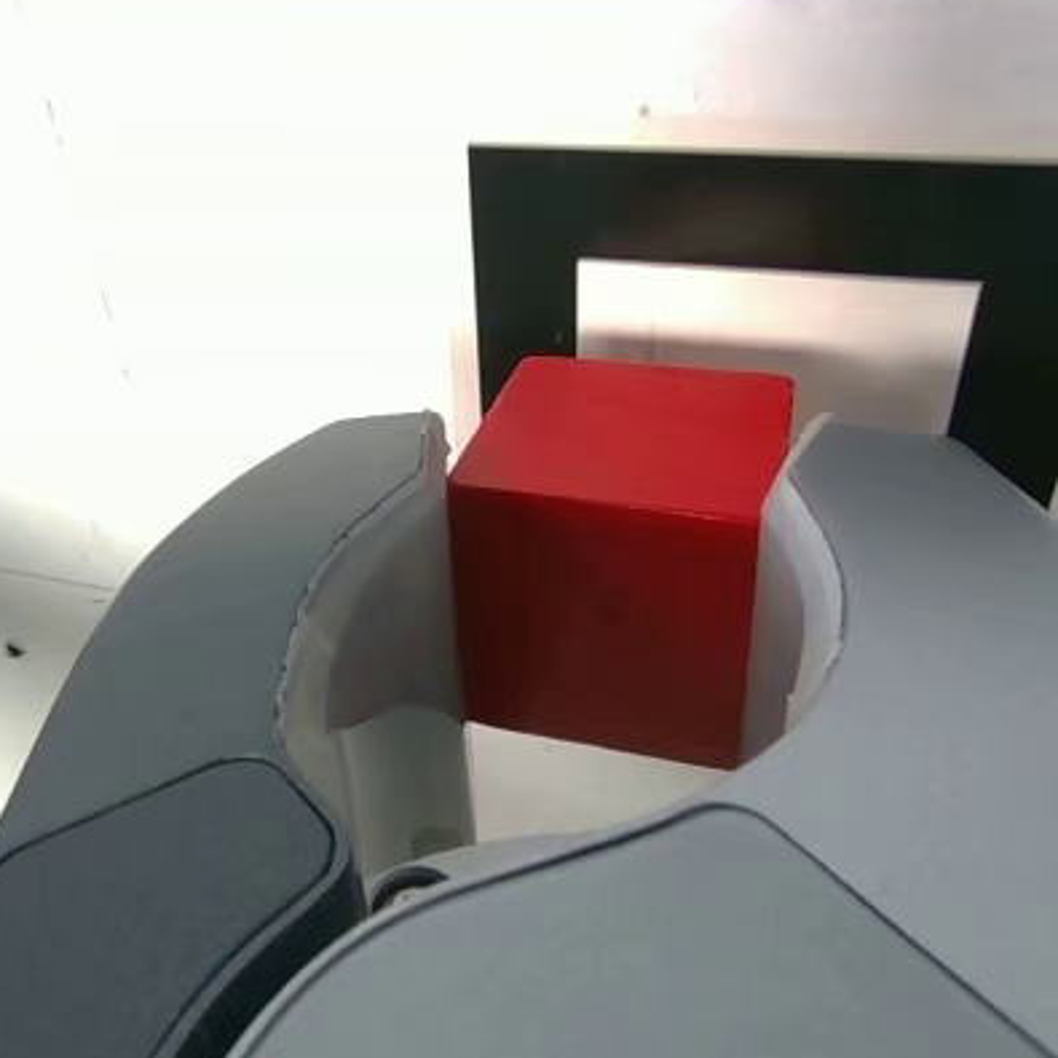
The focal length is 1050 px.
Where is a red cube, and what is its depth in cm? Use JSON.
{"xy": [609, 480], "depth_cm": 12.1}
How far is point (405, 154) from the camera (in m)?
0.172
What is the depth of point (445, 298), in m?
0.184
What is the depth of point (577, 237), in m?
0.171
